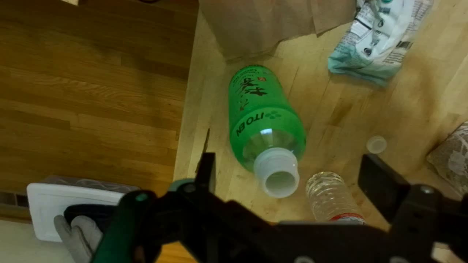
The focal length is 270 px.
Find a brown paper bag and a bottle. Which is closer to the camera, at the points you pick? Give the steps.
Brown paper bag: pixel (251, 24), depth ≈ 30.8 cm
Bottle: pixel (267, 132), depth ≈ 20.0 cm
Compare the depths: 20.0 < 30.8
Closer: bottle
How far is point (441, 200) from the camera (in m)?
0.110
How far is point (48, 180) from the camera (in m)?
1.471
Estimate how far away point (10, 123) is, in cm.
138.8
